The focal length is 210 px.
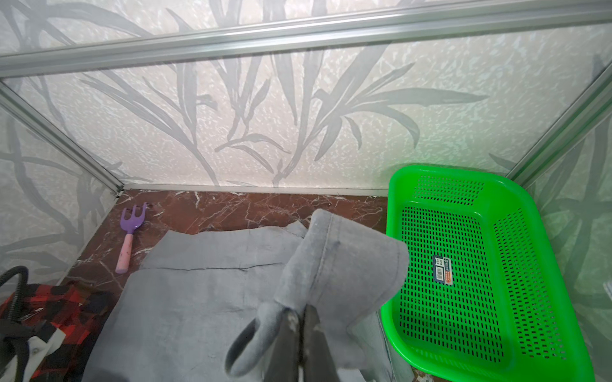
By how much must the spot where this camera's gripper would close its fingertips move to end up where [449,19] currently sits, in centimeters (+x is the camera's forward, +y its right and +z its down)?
(19.9, 20.8, -27.2)

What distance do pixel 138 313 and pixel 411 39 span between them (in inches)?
29.66

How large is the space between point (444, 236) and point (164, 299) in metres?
0.674

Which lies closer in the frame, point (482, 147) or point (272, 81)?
point (272, 81)

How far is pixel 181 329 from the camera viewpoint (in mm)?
473

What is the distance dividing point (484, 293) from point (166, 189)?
886 mm

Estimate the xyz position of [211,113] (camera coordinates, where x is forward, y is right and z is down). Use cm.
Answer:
(50.7, -20.3, -17.4)

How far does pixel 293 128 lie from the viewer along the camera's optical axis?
0.509m

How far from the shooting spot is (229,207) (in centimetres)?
64.5

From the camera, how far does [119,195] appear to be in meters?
0.760

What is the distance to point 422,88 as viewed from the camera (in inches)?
15.77

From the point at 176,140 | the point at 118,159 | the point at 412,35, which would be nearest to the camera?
the point at 412,35

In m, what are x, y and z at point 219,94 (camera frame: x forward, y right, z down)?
(0.464, -0.169, -0.198)

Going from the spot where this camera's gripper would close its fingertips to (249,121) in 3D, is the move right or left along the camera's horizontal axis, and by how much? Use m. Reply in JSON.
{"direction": "left", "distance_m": 0.115}

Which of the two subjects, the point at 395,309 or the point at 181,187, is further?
the point at 181,187

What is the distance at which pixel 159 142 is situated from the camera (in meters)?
0.602

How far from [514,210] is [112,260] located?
98.4 cm

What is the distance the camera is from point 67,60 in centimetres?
42.7

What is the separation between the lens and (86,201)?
70.3cm

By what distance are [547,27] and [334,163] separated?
1.320 feet

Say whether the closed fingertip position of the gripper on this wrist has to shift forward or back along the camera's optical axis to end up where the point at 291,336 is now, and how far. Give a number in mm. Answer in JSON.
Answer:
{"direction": "back", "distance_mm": 21}

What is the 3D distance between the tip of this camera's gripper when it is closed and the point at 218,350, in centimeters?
45.7

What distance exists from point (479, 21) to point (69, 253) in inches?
43.00

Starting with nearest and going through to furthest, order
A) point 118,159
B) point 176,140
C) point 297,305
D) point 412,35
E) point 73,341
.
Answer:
point 297,305
point 412,35
point 73,341
point 176,140
point 118,159

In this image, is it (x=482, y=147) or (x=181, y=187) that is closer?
(x=482, y=147)

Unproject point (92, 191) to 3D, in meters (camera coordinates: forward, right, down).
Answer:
(0.720, -0.688, -0.004)

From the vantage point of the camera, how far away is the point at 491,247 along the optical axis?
46.8cm
